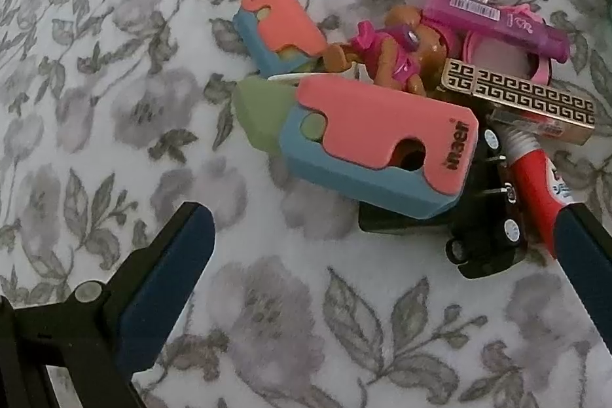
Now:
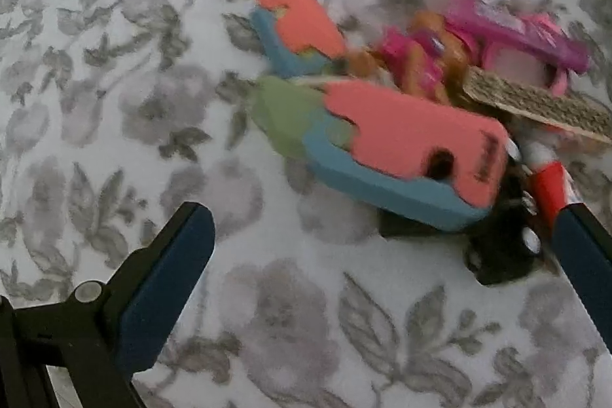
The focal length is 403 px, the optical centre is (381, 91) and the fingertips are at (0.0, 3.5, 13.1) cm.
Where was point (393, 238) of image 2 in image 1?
[375, 231]
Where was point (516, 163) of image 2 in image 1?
[494, 152]
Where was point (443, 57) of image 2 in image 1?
[419, 50]
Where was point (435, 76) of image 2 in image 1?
[411, 69]
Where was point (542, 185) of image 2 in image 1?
[525, 174]
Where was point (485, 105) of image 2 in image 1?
[461, 96]
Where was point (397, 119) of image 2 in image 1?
[368, 111]
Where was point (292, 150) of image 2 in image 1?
[270, 147]
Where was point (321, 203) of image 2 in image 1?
[304, 199]
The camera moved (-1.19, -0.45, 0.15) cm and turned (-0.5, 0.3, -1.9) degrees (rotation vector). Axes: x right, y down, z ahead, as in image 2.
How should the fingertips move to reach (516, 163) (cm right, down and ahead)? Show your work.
Same point in image 1: (494, 152)
Lens distortion: too large to triangulate
Estimated depth ≈ 17.3 cm
Right of the camera ≈ 6.1 cm
Down from the camera ≈ 3.3 cm
From the fingertips = (right, down, depth) − fingertips = (6.1, 3.3, 17.3) − (0.0, 3.5, 13.1) = (6.1, -0.2, 4.2) cm
Is that point where the fingertips would close? no
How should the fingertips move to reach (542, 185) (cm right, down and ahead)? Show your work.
Same point in image 1: (525, 174)
Lens distortion: too large to triangulate
Estimated depth ≈ 17.6 cm
Right of the camera ≈ 7.6 cm
Down from the camera ≈ 4.4 cm
From the fingertips = (right, down, depth) − fingertips = (7.6, 4.4, 17.6) − (0.0, 3.5, 13.1) = (7.6, 0.9, 4.5) cm
Is that point where the fingertips would close? no
